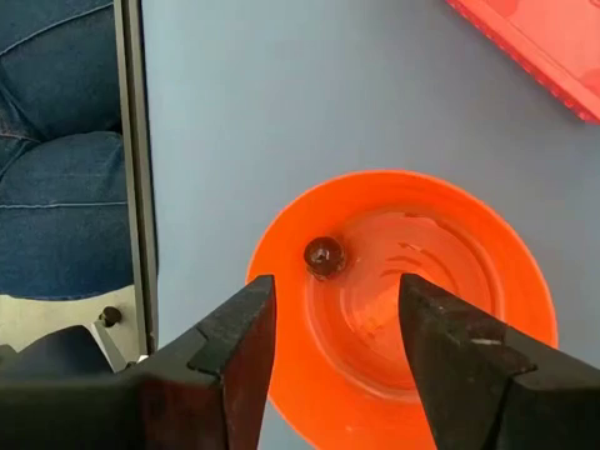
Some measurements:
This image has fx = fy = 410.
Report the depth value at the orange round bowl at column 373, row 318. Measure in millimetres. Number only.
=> 196
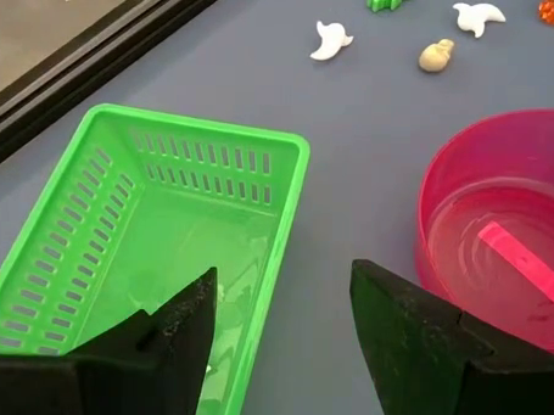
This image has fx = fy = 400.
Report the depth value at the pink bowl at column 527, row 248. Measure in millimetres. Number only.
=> 207
